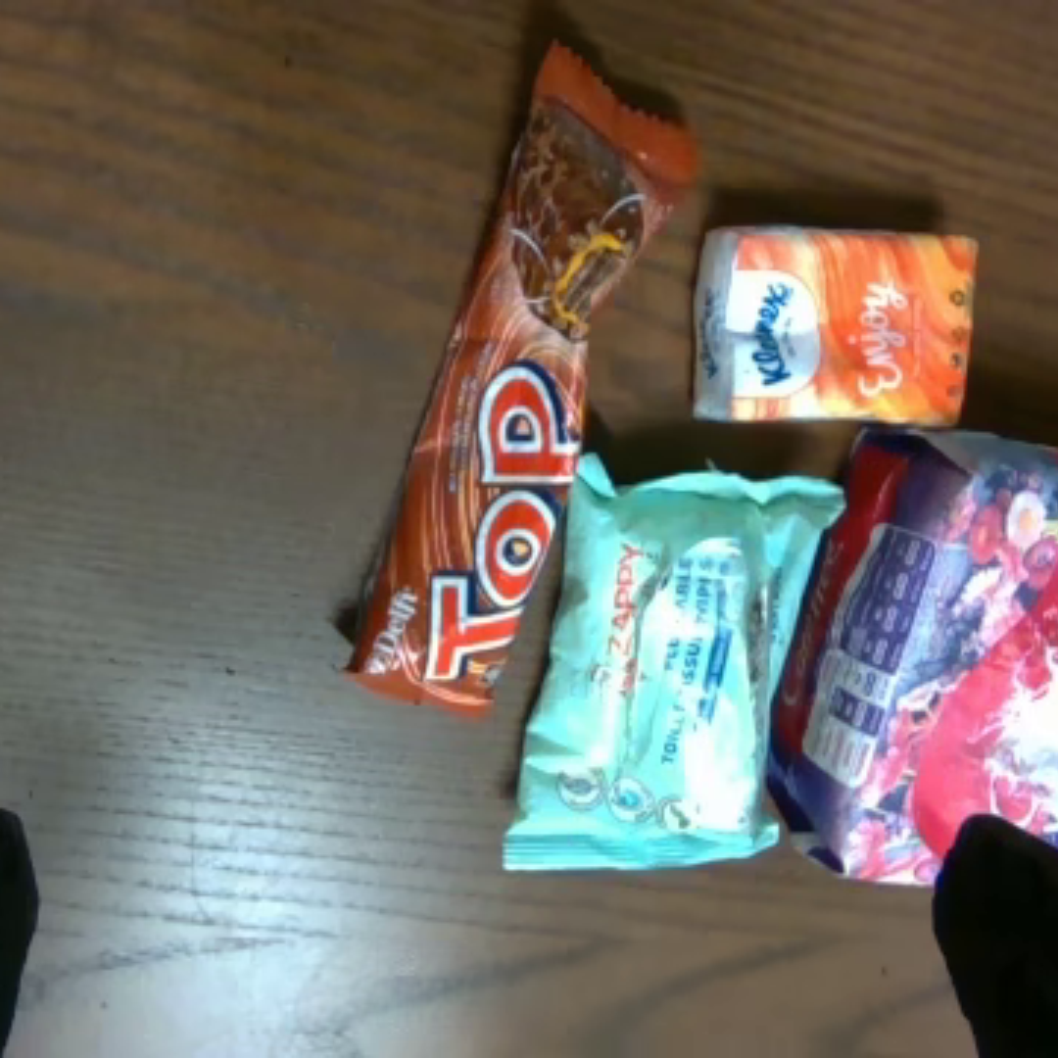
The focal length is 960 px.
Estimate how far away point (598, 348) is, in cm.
27.3
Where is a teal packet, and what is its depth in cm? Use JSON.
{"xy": [692, 545], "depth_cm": 25.8}
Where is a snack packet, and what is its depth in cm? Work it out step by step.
Pixel: (601, 177)
Edge pixels: (421, 700), (622, 107)
Apparent size = sqrt((622 - 421)**2 + (700 - 107)**2) = 626 px
Real size ~ 16.6 cm
Distance from the camera = focal length * real size / apparent size = 960 * 16.6 / 626 = 25.5 cm
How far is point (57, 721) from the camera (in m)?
0.27
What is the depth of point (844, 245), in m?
0.25
